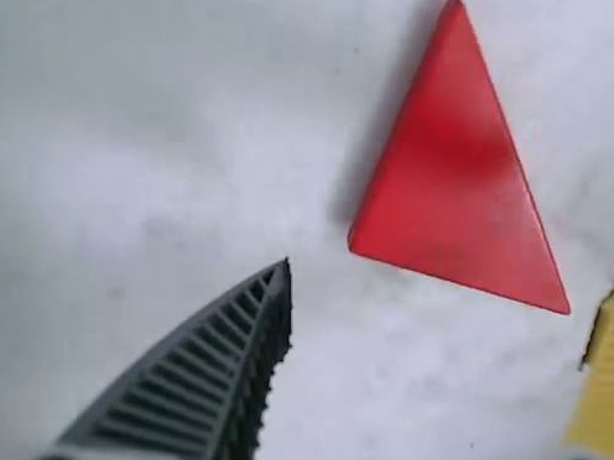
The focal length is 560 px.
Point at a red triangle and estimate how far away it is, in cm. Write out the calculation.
Pixel: (449, 213)
Opposite edges: (361, 206), (515, 153)
Apparent size = √((515 − 361)² + (206 − 153)²) = 163 px
Actual size ≈ 3.9 cm
Distance = focal length × actual size ÷ apparent size = 560 × 3.9 ÷ 163 = 13.4 cm
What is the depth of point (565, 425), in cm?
19.2
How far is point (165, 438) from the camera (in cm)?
8.0
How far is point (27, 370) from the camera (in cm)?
18.3
